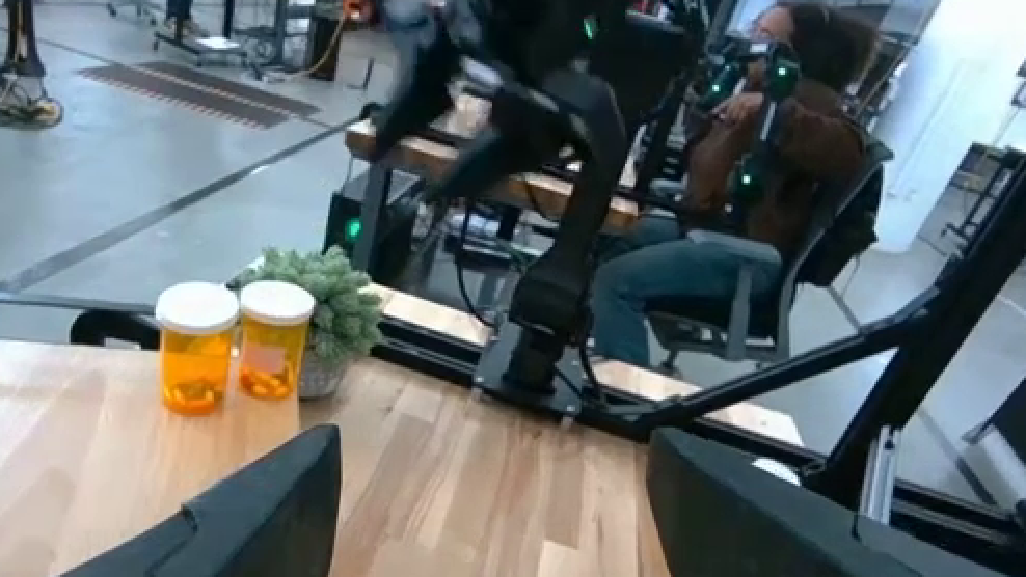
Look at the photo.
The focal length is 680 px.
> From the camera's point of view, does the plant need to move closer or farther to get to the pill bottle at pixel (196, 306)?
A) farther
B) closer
B) closer
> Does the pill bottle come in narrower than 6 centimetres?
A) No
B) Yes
B) Yes
